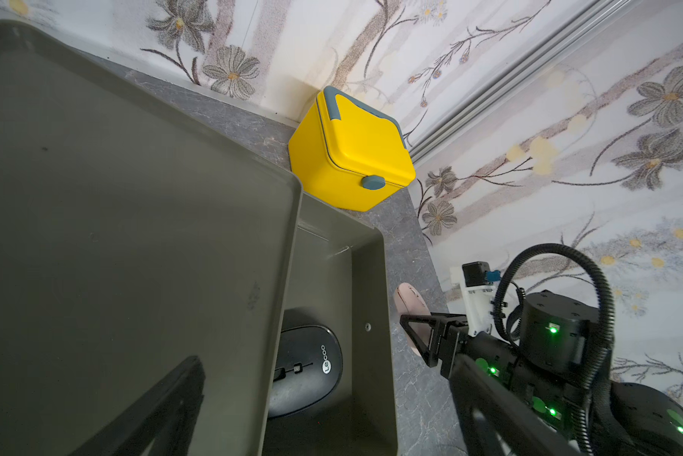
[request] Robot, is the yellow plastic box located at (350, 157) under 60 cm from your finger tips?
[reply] yes
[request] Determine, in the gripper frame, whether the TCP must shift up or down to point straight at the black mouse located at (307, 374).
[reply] down
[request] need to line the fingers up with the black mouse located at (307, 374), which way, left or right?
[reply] left
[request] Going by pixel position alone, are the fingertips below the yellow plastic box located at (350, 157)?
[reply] yes
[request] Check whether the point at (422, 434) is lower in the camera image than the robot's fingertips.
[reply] yes
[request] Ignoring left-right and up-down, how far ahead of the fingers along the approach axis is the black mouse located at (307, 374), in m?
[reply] 0.069 m
